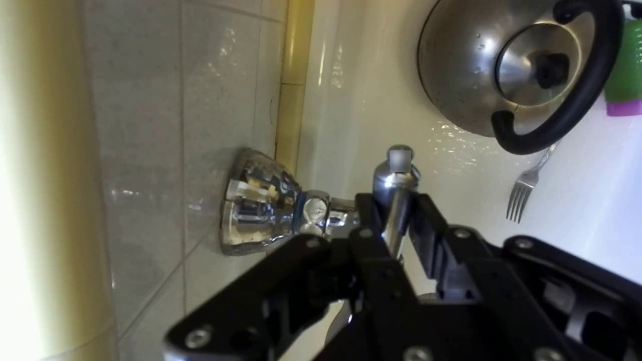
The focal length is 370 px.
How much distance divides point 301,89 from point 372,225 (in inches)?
9.51

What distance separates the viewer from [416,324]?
78 mm

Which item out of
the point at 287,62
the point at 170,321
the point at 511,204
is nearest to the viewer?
the point at 170,321

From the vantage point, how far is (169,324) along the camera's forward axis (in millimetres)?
163

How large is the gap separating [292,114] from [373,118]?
0.181 metres

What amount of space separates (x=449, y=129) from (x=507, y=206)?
14.8cm

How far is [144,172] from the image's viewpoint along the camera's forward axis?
12.3 centimetres

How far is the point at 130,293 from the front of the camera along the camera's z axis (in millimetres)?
127

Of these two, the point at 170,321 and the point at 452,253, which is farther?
the point at 170,321

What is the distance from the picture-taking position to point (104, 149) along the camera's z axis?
0.330 ft

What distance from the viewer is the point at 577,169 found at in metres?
0.505

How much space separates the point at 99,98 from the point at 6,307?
57mm

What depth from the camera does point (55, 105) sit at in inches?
3.28

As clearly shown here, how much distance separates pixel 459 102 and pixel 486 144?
0.144 meters

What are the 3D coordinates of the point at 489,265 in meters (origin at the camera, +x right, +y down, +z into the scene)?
(0.046, 0.023, 0.102)

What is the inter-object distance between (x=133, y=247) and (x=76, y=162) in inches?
1.66

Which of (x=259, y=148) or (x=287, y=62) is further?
(x=287, y=62)

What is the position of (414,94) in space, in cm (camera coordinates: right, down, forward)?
(12.1, -11.8, 49.3)

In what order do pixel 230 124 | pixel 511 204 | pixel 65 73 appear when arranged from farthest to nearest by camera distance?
pixel 511 204 > pixel 230 124 > pixel 65 73

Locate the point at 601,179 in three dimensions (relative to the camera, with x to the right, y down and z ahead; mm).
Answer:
(380, -3, 505)

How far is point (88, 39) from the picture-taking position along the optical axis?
0.291ft

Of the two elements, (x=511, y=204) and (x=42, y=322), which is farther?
(x=511, y=204)

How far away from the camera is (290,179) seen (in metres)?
0.239
